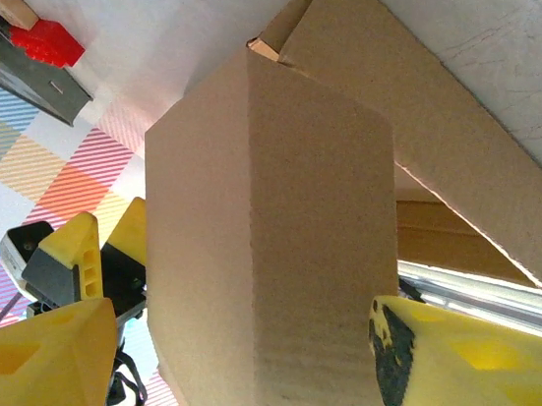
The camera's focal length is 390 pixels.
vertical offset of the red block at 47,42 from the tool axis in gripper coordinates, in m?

Up: 0.030 meters

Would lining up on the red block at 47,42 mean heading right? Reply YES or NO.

NO

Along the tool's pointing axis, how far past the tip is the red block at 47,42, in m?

Approximately 0.247 meters

